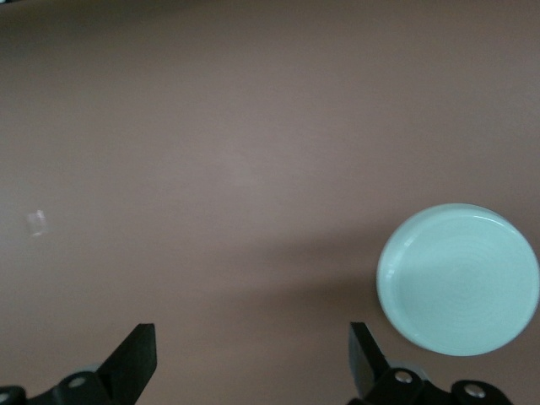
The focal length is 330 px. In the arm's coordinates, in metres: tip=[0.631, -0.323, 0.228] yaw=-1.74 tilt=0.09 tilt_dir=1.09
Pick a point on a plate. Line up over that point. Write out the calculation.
Plate: pixel (458, 280)
Where the gripper would land: (281, 245)
Gap right in the image ~ 0.199 m
Gap up in the image ~ -0.037 m
Image right, in the arm's axes = (cos(yaw), sin(yaw)) = (cos(-1.74), sin(-1.74)) = (-0.168, -0.986)
Image up, in the arm's axes = (-sin(yaw), cos(yaw)) = (0.986, -0.168)
Move = gap right * image right + gap up * image up = 0.199 * (-0.168, -0.986) + (-0.037) * (0.986, -0.168) = (-0.070, -0.190) m
Goal = tip + move = (0.631, -0.323) + (-0.070, -0.190) = (0.561, -0.513) m
Distance to move = sqrt((-0.070)**2 + (-0.190)**2) = 0.202 m
Lined up before moving (within 0.02 m)? 0.202 >= 0.02, so no
